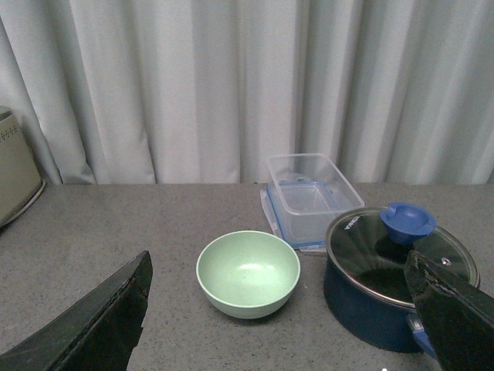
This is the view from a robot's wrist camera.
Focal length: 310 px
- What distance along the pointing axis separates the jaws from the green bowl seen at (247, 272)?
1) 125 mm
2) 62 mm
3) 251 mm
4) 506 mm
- 3) 251 mm
